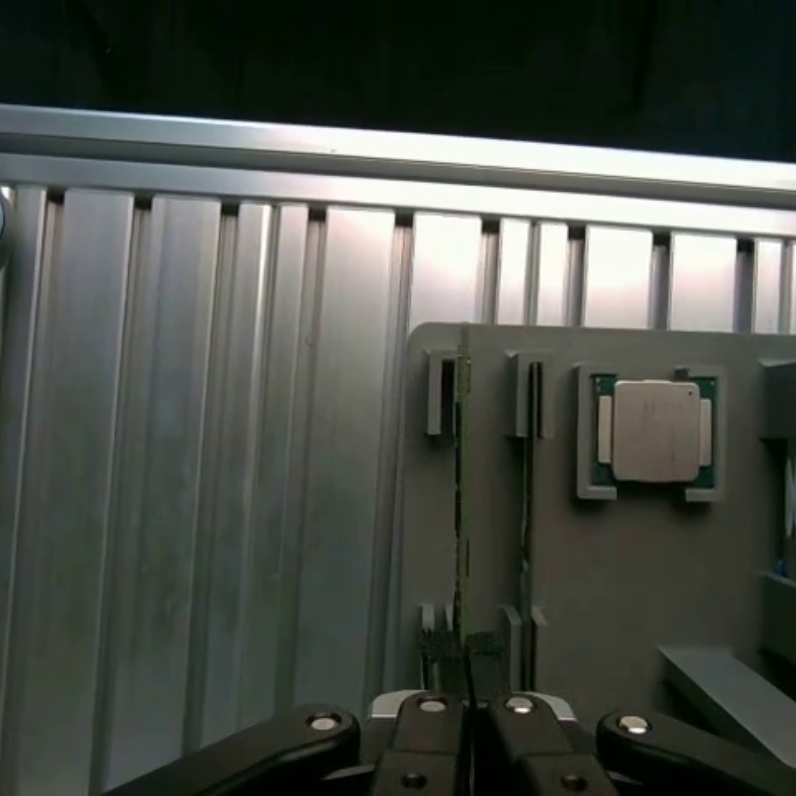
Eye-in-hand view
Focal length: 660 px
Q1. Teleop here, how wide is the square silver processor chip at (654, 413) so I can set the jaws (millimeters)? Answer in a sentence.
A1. In reality, the square silver processor chip at (654, 413) is 37 millimeters wide.

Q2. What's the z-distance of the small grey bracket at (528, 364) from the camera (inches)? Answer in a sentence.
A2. The distance from the camera to the small grey bracket at (528, 364) is 10.4 inches.

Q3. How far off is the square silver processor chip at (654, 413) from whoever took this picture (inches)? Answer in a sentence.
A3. The estimated depth of the square silver processor chip at (654, 413) from the camera is 10.8 inches.

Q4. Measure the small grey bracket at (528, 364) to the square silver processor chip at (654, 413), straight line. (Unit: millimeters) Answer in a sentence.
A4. A straight line from the small grey bracket at (528, 364) to the square silver processor chip at (654, 413) would be 59 millimeters long.

